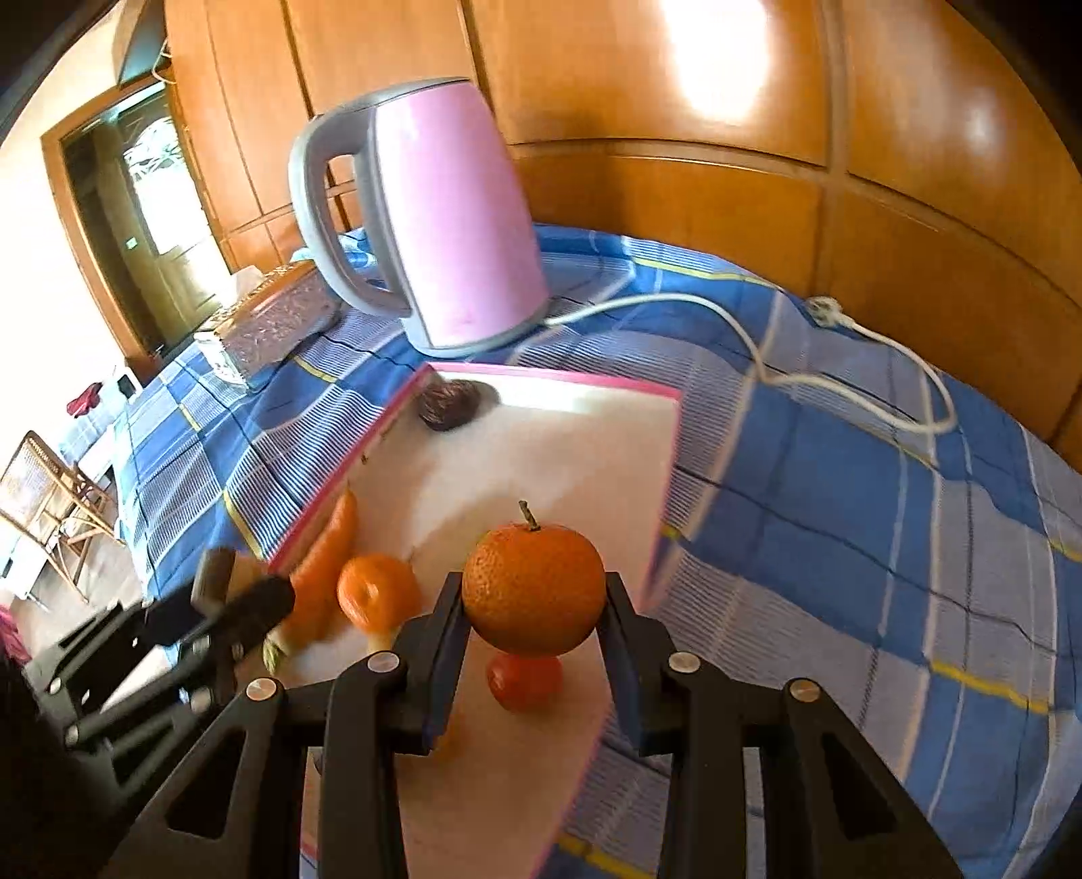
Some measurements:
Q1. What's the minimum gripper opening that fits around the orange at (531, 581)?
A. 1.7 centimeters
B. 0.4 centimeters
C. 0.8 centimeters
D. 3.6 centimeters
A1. D

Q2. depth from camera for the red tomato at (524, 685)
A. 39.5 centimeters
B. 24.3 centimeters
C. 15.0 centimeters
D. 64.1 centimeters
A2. C

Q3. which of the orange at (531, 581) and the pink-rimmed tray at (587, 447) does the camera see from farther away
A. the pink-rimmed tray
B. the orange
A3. A

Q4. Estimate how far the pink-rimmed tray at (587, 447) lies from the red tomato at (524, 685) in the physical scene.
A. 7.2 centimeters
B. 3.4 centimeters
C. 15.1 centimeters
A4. C

